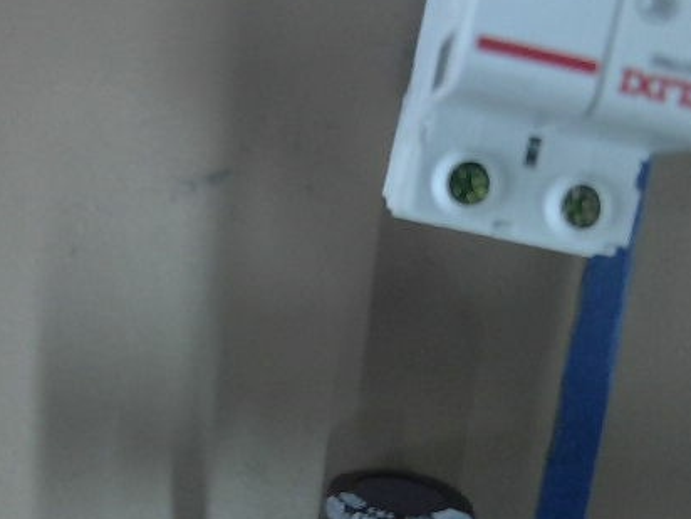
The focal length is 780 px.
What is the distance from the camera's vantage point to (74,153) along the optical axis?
15.8cm

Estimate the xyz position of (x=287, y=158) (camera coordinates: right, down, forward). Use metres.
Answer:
(-0.012, -0.020, 0.159)

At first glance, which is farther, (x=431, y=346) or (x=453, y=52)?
(x=431, y=346)

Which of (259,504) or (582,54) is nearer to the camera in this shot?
(582,54)

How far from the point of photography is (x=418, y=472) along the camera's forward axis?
167mm

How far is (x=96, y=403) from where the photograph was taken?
0.534ft

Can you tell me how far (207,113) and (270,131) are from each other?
0.52 inches

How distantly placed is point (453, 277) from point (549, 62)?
0.07m

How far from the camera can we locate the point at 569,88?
0.311 ft

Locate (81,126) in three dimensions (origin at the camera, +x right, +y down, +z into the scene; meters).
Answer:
(-0.053, -0.026, 0.157)

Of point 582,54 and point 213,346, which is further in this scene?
point 213,346

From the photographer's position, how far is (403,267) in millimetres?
162

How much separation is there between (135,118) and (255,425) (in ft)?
0.22

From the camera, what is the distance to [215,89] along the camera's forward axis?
6.21 inches

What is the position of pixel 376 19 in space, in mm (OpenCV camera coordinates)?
(6, -47, 157)

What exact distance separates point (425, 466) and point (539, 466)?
0.083 feet

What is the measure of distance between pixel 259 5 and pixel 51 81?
44 mm

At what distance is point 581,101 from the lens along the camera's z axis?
0.10 m

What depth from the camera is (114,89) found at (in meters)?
0.16

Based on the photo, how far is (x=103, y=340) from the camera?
0.16 metres

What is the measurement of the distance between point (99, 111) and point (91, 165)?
0.42 inches
